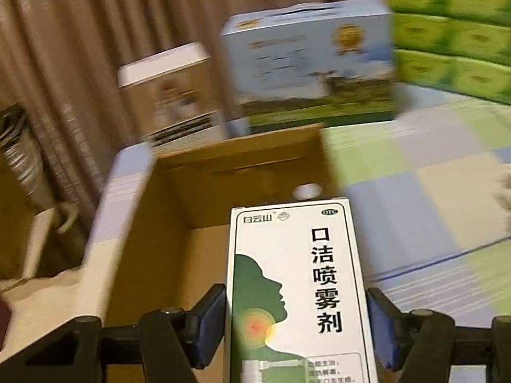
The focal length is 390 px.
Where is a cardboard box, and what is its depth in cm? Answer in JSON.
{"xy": [304, 64], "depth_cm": 62.2}
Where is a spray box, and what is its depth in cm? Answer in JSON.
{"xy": [298, 321], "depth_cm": 14.1}
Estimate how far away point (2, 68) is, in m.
1.202
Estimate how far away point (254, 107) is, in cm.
67.4
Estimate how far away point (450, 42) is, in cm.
67.2
